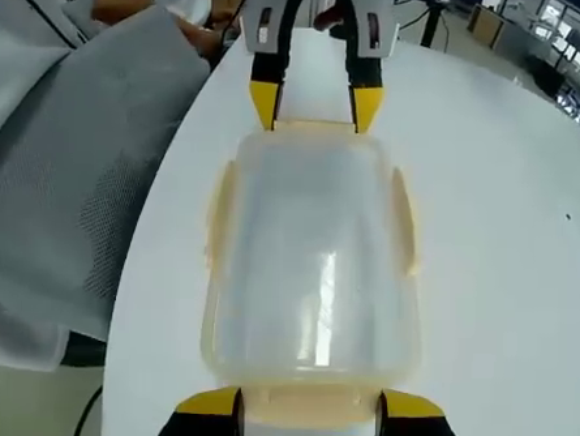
Estimate depth: the spot at pixel (104, 137). Answer in centimeters. Round it. Number only.
26

Estimate depth: the spot at pixel (498, 406). Answer in centimeters. Round it. Number only.
15

Estimate depth: the spot at pixel (142, 54). Answer in centimeters. Round it. Number only.
30

Estimate depth: the spot at pixel (490, 233). Answer in centimeters. Round it. Number only.
25

Estimate depth: the spot at pixel (123, 320). Answer in centimeters. Round it. Number only.
20

